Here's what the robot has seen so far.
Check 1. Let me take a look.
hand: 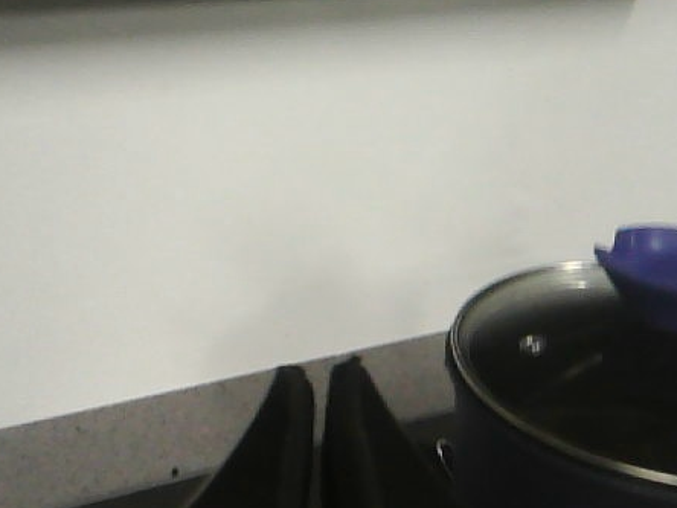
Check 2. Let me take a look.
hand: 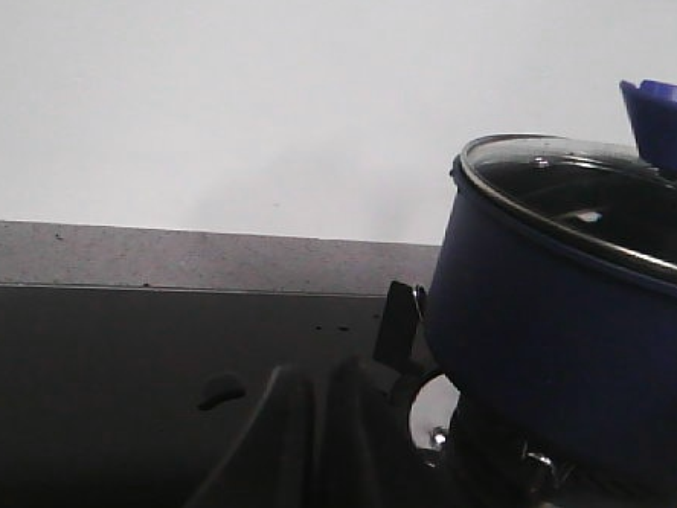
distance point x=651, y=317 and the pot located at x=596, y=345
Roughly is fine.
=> 2 cm
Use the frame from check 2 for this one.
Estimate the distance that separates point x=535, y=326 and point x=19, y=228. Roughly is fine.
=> 37 cm
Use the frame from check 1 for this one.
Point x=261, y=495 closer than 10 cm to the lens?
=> yes
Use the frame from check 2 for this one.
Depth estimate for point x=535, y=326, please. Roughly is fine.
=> 28 cm
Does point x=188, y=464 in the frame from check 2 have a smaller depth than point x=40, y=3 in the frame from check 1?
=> yes
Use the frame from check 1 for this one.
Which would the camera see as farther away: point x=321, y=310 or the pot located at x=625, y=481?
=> point x=321, y=310
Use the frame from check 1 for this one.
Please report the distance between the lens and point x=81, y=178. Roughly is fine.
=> 46 cm
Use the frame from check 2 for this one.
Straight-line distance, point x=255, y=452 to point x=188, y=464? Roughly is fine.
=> 27 cm
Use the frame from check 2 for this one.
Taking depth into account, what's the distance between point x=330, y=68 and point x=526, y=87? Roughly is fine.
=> 16 cm
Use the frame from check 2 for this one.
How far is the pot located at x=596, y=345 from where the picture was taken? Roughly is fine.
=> 27 cm
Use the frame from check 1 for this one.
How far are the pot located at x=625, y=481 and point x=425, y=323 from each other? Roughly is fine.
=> 36 cm
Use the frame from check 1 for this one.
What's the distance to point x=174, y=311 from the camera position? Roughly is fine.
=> 53 cm
